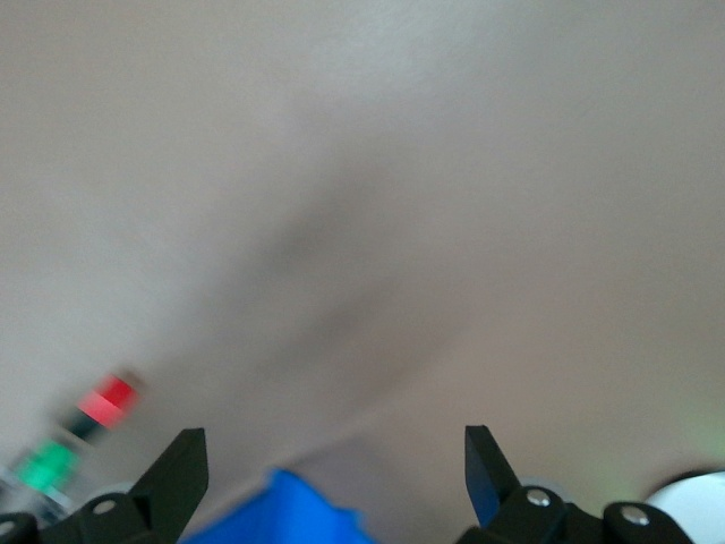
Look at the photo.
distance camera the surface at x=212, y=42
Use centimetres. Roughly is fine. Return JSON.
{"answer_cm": 39}

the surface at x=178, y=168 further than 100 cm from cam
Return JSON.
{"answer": false}

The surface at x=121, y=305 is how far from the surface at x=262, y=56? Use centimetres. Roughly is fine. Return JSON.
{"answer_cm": 32}

